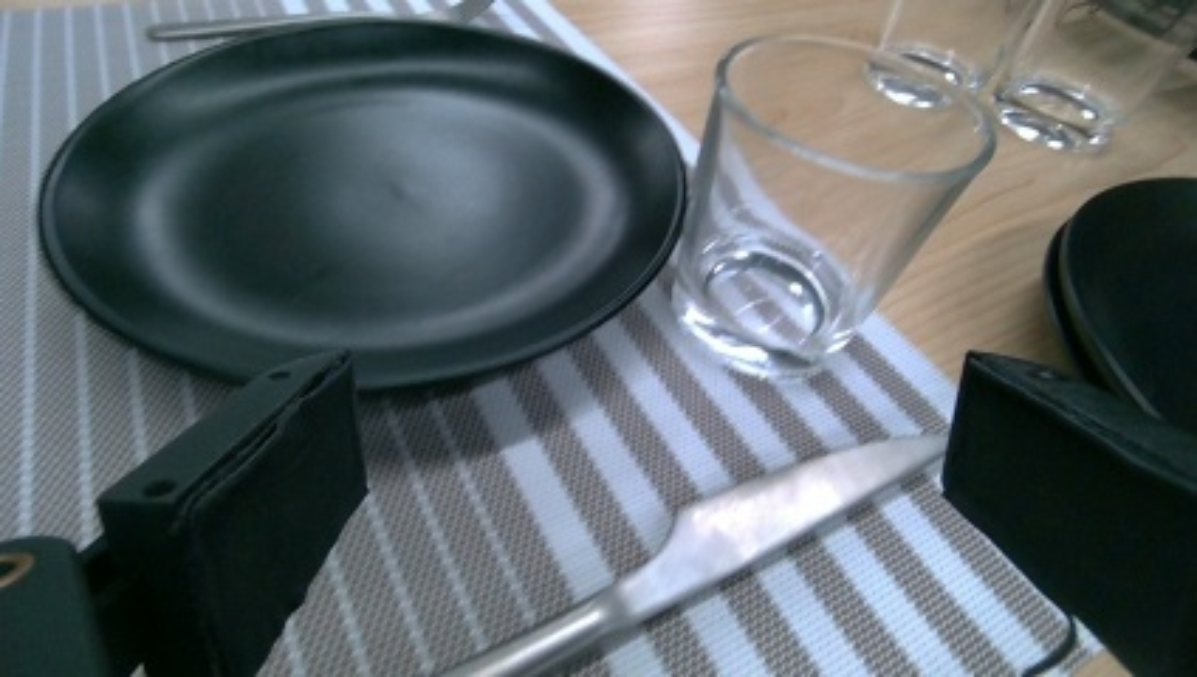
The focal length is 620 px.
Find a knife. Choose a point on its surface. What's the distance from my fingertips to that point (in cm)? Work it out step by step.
Where the fingertips would meet: pixel (649, 378), depth ≈ 11.4 cm
Knife: pixel (738, 526), depth ≈ 16.6 cm
Ahead = object depth - fingertip depth = 16.6 - 11.4 = 5.2 cm
Right of the fingertips ≈ 2.9 cm
Down from the fingertips ≈ 4.4 cm
Total distance = sqrt(ahead^2 + right^2 + down^2) = sqrt(5.2^2 + 2.9^2 + 4.4^2) = 7.4 cm
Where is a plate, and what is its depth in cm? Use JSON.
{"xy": [385, 190], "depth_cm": 23.8}
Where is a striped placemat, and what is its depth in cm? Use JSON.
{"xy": [537, 469], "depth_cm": 17.5}
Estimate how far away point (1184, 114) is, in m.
0.374
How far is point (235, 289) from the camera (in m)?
0.194
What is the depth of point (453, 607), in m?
0.149
